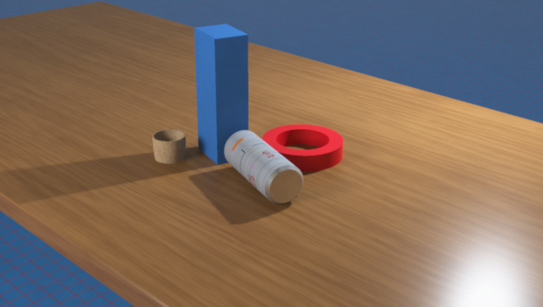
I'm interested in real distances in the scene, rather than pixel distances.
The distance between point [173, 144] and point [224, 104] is 3.6 in.
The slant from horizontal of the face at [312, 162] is 90°.
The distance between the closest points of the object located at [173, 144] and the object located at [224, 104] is 1.0 in.
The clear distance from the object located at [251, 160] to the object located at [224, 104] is 0.5 in.
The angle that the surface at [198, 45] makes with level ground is 90°.
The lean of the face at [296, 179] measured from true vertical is 0°.
